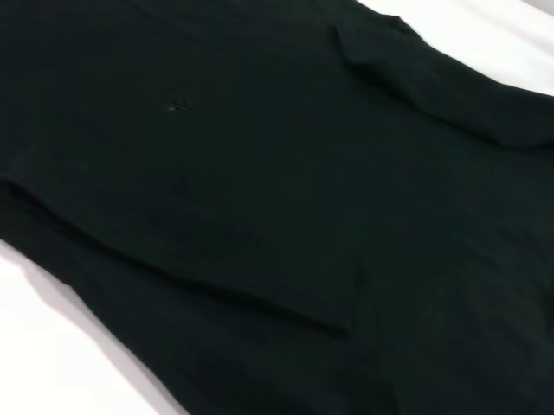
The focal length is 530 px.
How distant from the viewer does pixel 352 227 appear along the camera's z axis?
0.32 metres

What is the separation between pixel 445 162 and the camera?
1.332 ft

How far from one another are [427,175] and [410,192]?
3.0 centimetres

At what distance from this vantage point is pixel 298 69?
1.497ft

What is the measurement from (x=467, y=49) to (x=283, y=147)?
0.33 m

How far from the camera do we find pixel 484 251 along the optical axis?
338 mm

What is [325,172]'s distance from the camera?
360 millimetres

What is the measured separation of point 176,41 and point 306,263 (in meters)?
0.24

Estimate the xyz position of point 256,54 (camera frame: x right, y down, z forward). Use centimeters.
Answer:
(-1.3, -13.4, 45.5)

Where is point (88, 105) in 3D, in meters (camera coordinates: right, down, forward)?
(-0.120, -0.069, 0.351)

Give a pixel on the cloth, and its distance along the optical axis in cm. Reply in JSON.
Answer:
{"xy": [260, 172], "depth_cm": 34.3}

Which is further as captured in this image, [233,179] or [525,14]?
[525,14]

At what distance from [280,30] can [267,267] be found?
29.3 cm

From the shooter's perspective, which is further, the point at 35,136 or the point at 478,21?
the point at 478,21

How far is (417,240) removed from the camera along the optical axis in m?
0.33

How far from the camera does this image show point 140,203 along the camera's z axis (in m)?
0.30

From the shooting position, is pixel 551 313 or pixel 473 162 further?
pixel 473 162

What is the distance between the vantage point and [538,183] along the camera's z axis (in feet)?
1.37
